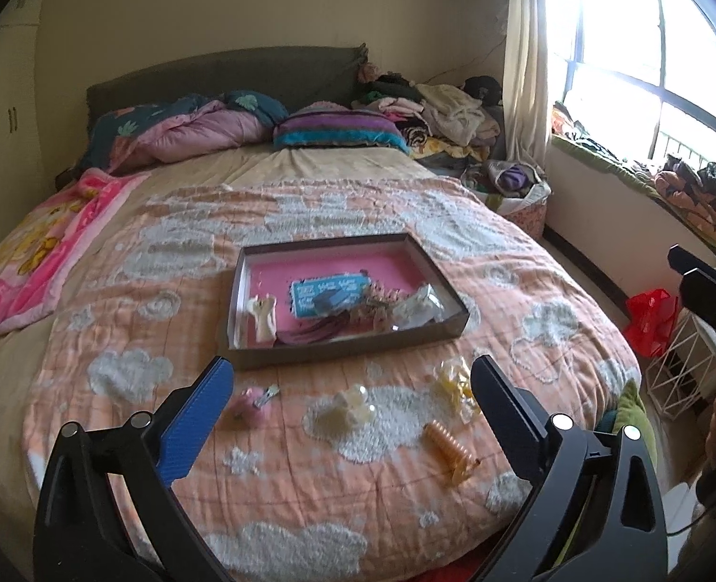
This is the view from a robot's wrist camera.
1. the depth at the blue card near column 327, row 292? Give it in mm.
It's about 392 mm away.
2. Point column 397, row 270 is how far from the peach quilt near column 302, row 499? Give it in mm.
376 mm
3. Along the viewing direction, how far away is the pink floor near column 382, row 266? Give it in mm.
That's 498 mm.
4. Which one is more in the foreground, the white clip near column 262, row 317 or the peach quilt near column 302, row 499?
It's the peach quilt.
5. Please determine how far apart the pink clip near column 251, row 402 and the pink floor near column 382, row 266 are. Give it in mm.
roughly 318 mm
6. what is distance between the blue card near column 327, row 292 and the white clip near column 262, row 317
Give it in mm.
It's about 94 mm.
7. Quick one: depth of point column 397, row 270? Give it in mm.
Maybe 493 mm.
8. Could you check which is nearer to the camera, point column 335, row 210 or the pink clip near column 251, row 402?
Closer: the pink clip near column 251, row 402
